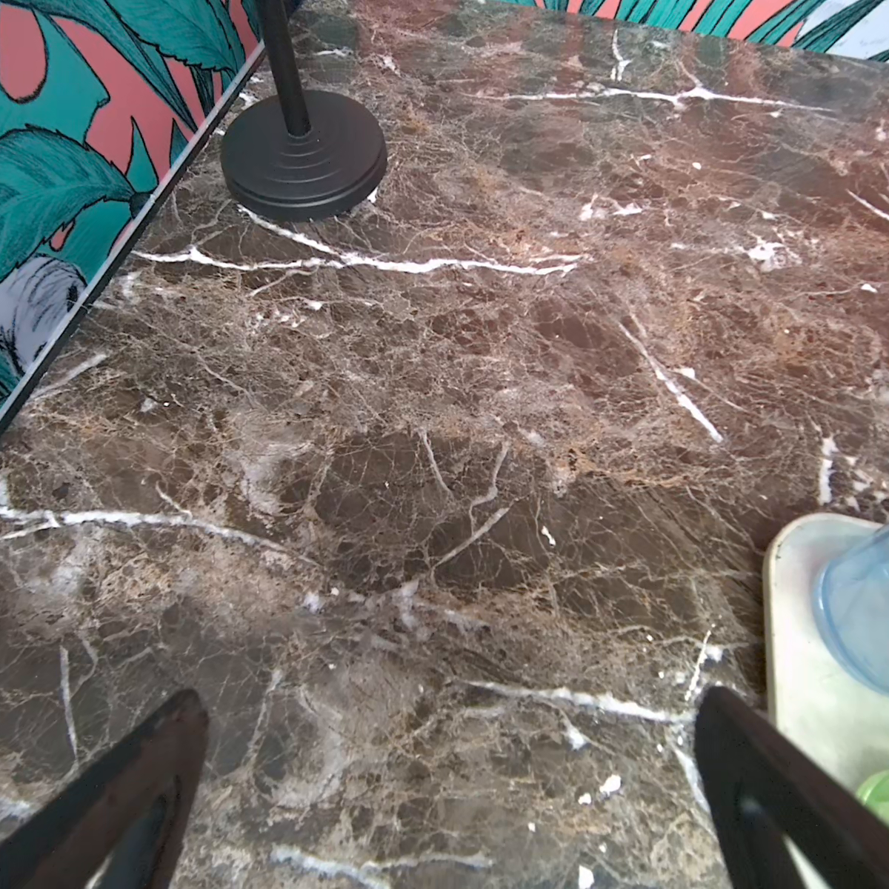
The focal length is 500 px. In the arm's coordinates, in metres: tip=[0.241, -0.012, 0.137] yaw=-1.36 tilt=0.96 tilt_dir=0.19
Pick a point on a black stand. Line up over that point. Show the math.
Black stand: pixel (302, 153)
Where the gripper would land: (431, 720)
Gap right in the picture ≈ -0.087 m
Gap up in the picture ≈ 0.312 m
Picture right, in the arm's axes = (cos(yaw), sin(yaw)) = (cos(-1.36), sin(-1.36)) = (0.209, -0.978)
Picture up, in the arm's axes = (-sin(yaw), cos(yaw)) = (0.978, 0.209)
Move = gap right * picture right + gap up * picture up = -0.087 * (0.209, -0.978) + 0.312 * (0.978, 0.209) = (0.287, 0.150) m
New position = tip + move = (0.241, -0.012) + (0.287, 0.150) = (0.528, 0.138) m
Length of the move = sqrt(0.287^2 + 0.150^2) = 0.324 m
Lined up already (within 0.02 m)? 0.324 >= 0.02, so no
